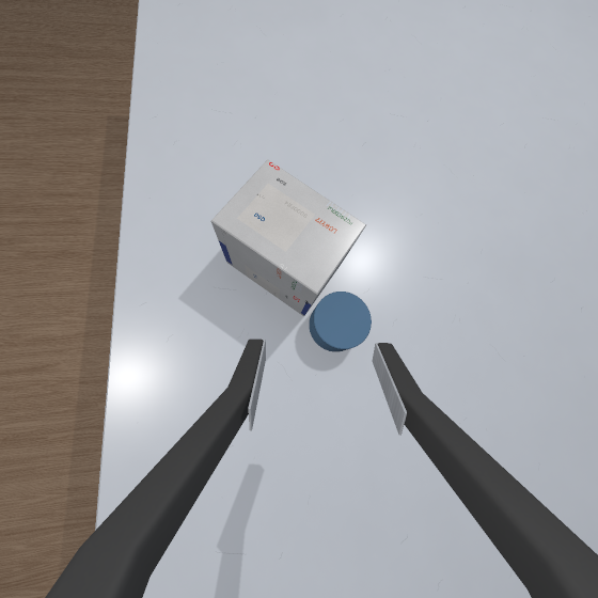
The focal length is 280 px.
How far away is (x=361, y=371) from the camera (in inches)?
9.64

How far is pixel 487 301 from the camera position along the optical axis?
0.28m

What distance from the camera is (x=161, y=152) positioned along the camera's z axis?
0.28 metres

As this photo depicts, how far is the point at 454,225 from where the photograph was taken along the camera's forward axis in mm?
294

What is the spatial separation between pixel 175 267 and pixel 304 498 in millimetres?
219

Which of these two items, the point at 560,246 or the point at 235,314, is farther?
the point at 560,246

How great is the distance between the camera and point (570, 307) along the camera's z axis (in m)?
0.28

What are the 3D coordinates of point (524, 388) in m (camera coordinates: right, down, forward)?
(0.207, 0.082, 0.256)

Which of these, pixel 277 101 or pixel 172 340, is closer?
pixel 172 340

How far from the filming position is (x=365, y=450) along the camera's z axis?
0.23 metres

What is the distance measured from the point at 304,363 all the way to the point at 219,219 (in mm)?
135

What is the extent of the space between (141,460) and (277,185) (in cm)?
22.8

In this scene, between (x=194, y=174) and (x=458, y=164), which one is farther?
(x=458, y=164)

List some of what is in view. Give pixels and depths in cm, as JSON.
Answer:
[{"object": "cylinder", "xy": [340, 321], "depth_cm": 22.3}, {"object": "box", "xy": [285, 236], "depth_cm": 18.9}]

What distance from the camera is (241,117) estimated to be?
0.30 m

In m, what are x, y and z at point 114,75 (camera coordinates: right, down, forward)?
(-0.702, -0.852, 1.064)

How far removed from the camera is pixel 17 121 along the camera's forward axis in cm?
97.2

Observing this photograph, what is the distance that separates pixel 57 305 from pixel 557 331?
1120 millimetres
